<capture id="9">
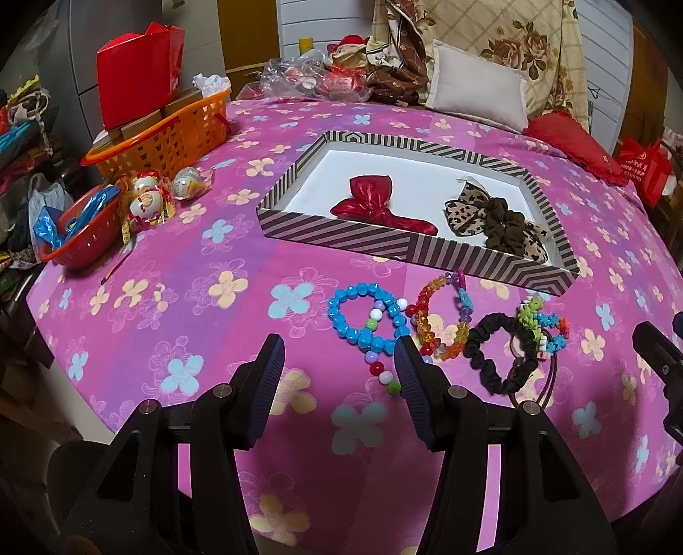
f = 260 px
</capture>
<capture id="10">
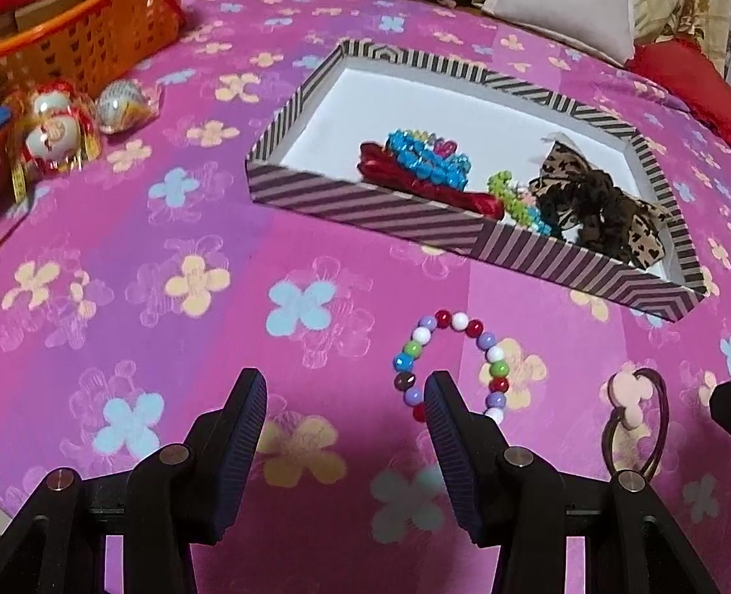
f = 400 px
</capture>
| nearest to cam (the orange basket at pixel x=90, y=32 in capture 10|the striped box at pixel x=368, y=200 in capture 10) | The striped box |
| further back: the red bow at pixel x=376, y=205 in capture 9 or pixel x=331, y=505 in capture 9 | The red bow at pixel x=376, y=205 in capture 9 |
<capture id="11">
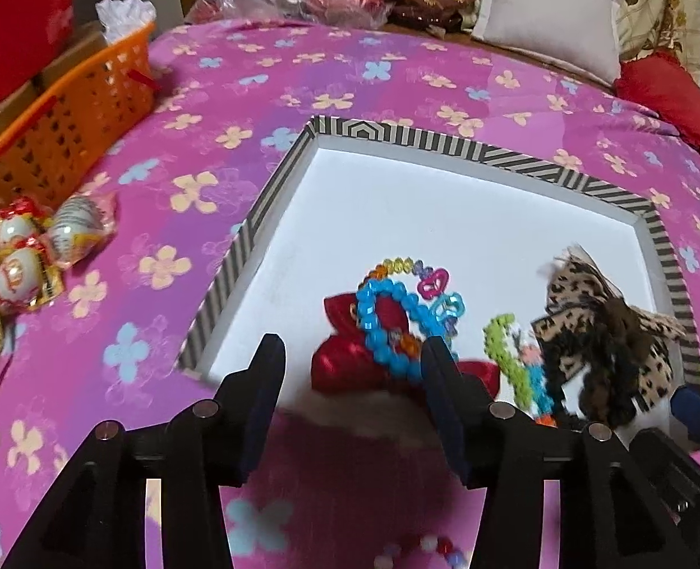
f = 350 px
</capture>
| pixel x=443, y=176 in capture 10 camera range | 237 millimetres |
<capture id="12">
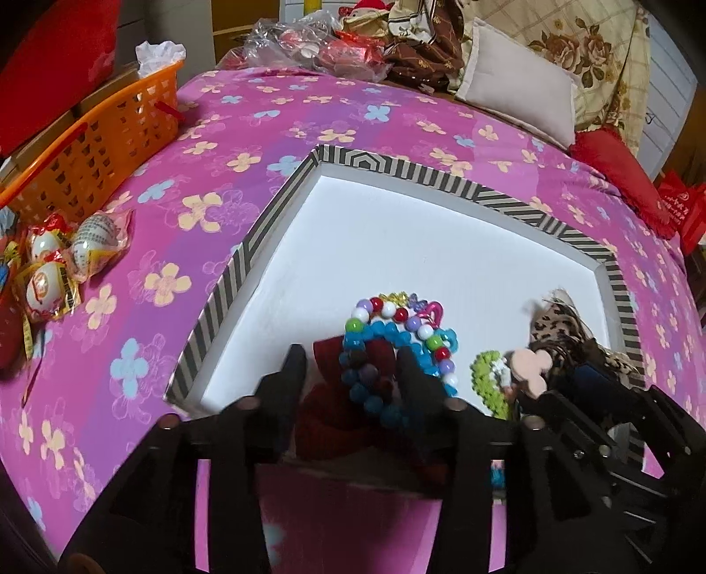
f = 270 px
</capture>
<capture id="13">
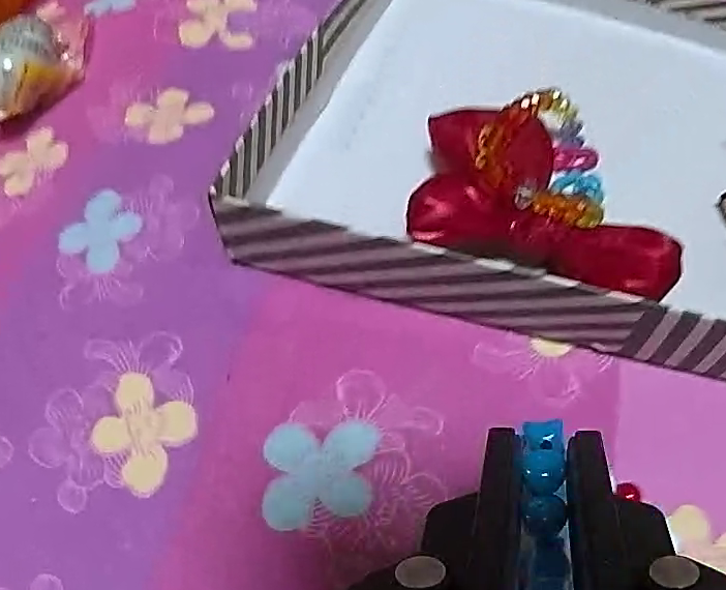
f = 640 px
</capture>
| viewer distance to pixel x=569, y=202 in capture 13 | 212 millimetres |
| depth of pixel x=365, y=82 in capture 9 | 753 millimetres |
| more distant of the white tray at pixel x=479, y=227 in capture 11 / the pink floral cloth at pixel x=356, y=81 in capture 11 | The pink floral cloth |
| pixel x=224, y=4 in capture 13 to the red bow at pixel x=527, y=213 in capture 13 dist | 217 millimetres |
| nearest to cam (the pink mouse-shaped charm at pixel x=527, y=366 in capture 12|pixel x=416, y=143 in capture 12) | The pink mouse-shaped charm at pixel x=527, y=366 in capture 12 |
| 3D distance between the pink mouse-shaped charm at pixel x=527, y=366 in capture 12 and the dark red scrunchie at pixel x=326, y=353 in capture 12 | 127 millimetres |
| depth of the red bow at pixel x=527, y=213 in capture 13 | 214 millimetres |
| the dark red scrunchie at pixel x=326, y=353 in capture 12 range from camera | 141 millimetres |
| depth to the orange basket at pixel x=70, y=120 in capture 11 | 238 millimetres |
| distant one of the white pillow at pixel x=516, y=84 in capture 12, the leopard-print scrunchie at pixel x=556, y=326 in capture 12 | The white pillow |
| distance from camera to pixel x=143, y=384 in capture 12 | 132 millimetres |
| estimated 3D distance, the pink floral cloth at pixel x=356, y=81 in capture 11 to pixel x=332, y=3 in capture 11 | 399 millimetres |
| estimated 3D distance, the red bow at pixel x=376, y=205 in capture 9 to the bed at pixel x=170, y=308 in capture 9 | 227 millimetres |
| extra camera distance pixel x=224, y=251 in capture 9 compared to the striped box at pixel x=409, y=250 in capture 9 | 34 millimetres |
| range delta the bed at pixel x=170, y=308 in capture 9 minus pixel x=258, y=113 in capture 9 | -357 millimetres |
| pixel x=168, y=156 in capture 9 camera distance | 341 millimetres |
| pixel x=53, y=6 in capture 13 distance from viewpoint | 362 millimetres |
